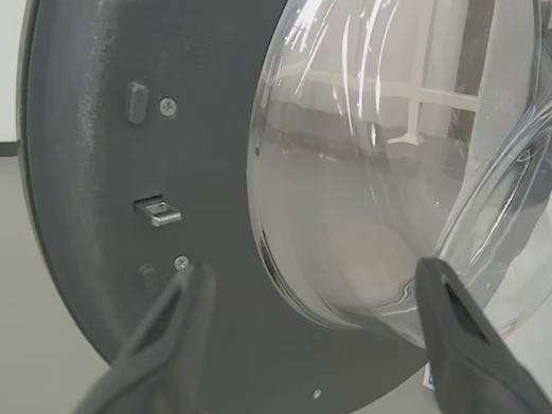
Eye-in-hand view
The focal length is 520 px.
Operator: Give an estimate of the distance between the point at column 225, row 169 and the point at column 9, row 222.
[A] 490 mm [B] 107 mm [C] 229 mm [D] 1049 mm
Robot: D
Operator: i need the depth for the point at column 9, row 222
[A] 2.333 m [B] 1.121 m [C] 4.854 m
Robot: B
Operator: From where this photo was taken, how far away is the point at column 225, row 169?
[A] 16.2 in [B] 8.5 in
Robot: B
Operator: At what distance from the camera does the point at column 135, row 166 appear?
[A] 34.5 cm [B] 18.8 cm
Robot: B
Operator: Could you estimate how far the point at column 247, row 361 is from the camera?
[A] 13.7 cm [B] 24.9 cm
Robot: B
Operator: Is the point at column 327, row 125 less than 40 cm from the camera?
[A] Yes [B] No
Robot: A
